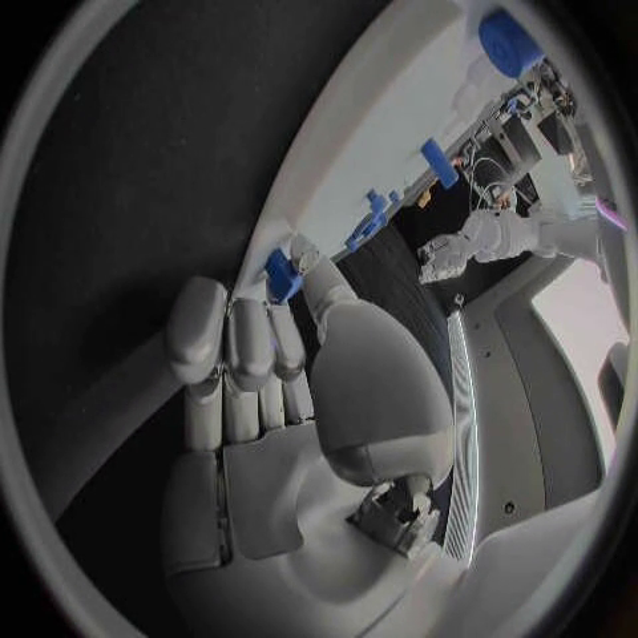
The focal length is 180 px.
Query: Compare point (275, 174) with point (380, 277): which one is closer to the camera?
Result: Point (275, 174)
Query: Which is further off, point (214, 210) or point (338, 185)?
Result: Point (338, 185)
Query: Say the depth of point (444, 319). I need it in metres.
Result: 2.265 metres
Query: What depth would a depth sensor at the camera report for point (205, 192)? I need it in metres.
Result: 0.050 metres
